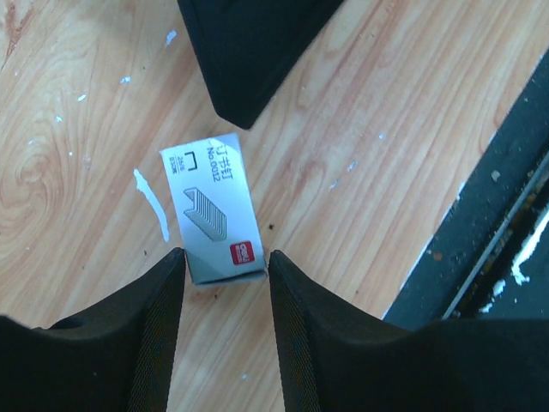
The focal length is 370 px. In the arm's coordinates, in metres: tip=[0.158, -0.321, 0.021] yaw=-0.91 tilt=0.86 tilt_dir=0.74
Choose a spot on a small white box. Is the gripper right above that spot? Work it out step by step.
Small white box: pixel (204, 162)
Where the gripper would land: (226, 255)
Gap right in the image ~ -0.007 m
Gap up in the image ~ 0.036 m
Image right, in the arm's axes = (cos(yaw), sin(yaw)) = (cos(-0.91), sin(-0.91)) = (0.614, -0.790)
Image up, in the arm's axes = (-sin(yaw), cos(yaw)) = (0.790, 0.614)
Move = gap right * image right + gap up * image up = -0.007 * (0.614, -0.790) + 0.036 * (0.790, 0.614) = (0.024, 0.028) m
Goal = tip + move = (0.158, -0.321) + (0.024, 0.028) = (0.182, -0.293) m
Length of the move = sqrt(0.024**2 + 0.028**2) = 0.037 m
Lined up (within 0.02 m)? 0.037 >= 0.02, so no
